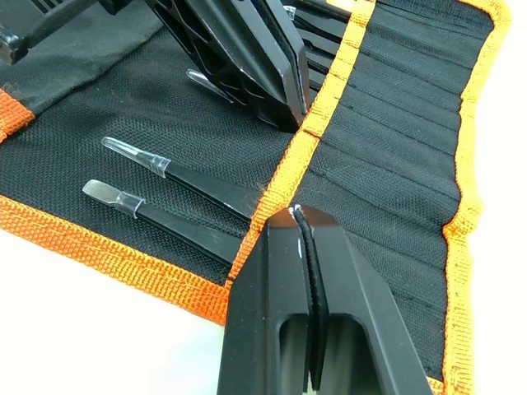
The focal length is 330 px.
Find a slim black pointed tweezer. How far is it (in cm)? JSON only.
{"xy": [220, 246], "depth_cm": 9.8}
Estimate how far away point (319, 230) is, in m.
0.076
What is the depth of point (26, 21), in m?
0.092
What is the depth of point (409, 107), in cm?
14.4
